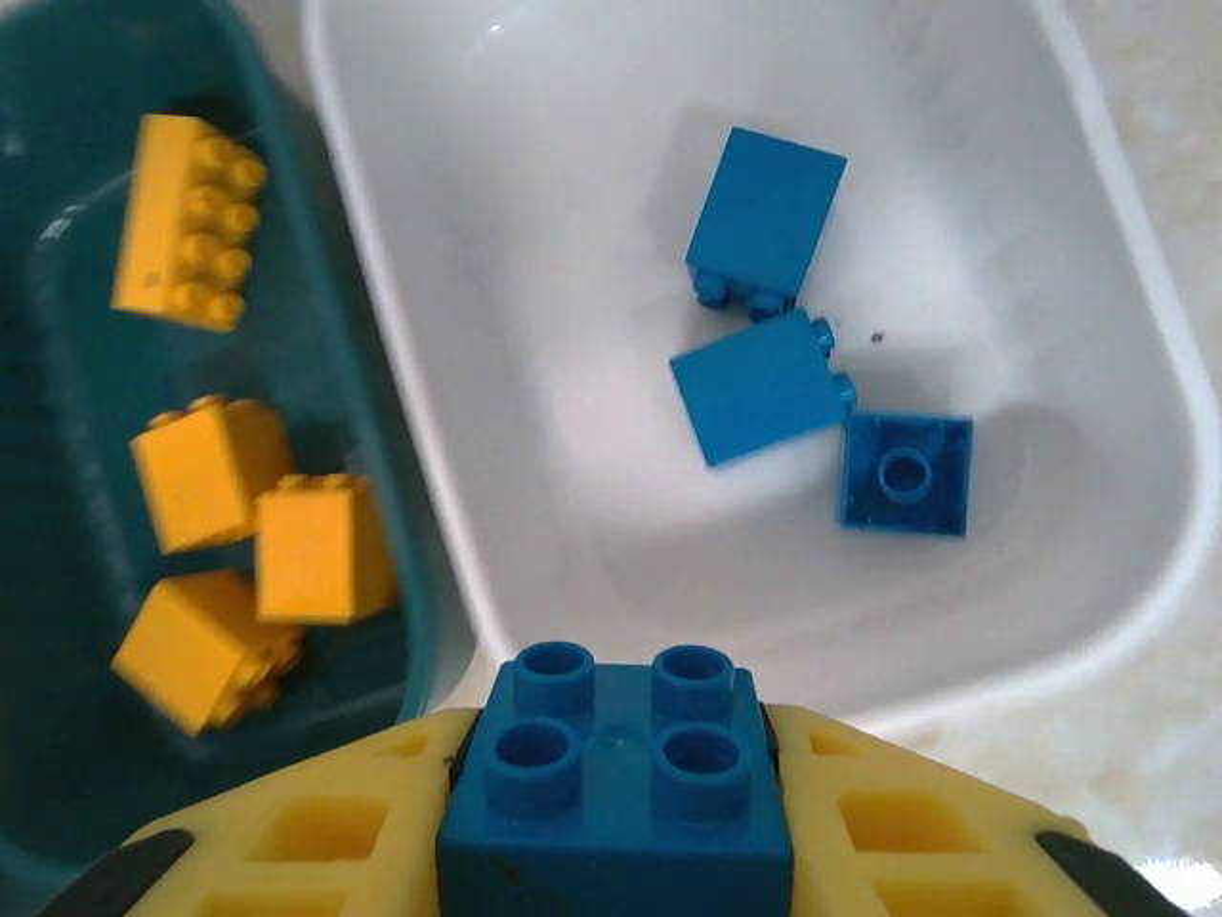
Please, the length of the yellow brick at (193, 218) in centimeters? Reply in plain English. I'd guess 6.4 centimeters.
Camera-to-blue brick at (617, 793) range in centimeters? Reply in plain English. Around 6.7 centimeters.
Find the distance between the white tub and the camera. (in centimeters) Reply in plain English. The white tub sits about 24.1 centimeters away.
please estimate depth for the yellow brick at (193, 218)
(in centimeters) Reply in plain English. About 24.3 centimeters.
